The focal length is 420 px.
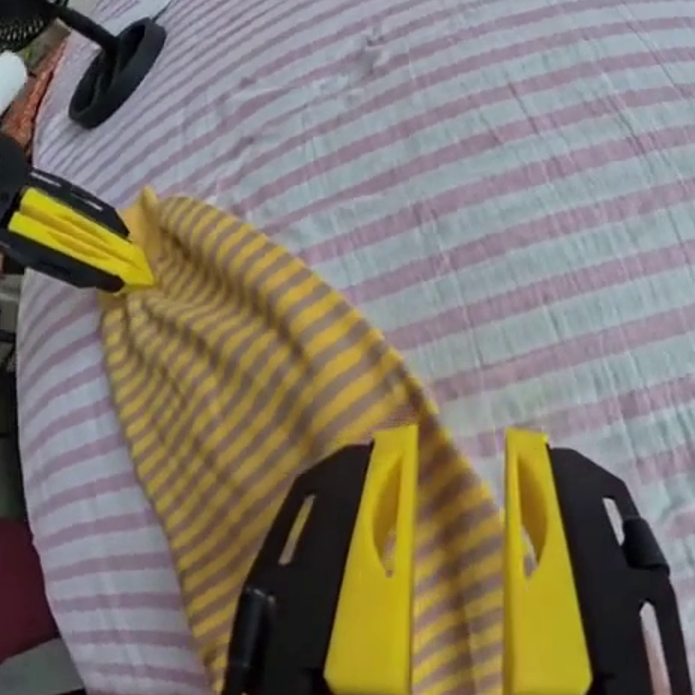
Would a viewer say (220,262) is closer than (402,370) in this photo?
No

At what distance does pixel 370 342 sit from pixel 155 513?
5.56 inches

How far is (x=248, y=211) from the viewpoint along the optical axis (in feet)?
0.669

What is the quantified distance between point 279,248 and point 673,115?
0.570 ft

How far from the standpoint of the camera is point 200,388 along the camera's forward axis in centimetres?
19.4

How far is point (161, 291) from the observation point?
22.9 cm

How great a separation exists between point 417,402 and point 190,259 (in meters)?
0.145

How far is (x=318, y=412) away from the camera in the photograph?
0.160 meters

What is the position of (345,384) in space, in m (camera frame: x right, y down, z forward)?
(-0.001, 0.013, 0.160)

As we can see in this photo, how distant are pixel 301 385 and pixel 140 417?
0.351 ft

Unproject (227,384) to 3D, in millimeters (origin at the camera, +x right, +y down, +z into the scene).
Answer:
(-53, 15, 188)

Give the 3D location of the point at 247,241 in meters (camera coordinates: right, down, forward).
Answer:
(-0.047, -0.049, 0.196)

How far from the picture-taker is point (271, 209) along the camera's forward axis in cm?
19.8

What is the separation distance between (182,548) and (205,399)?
7.2 cm

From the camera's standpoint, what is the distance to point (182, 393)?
0.200 meters

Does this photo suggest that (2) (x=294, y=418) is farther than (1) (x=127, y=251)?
No

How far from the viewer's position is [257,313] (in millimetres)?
188

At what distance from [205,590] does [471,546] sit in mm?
126

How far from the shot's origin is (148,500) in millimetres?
203

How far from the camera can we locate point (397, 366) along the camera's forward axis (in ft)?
0.499
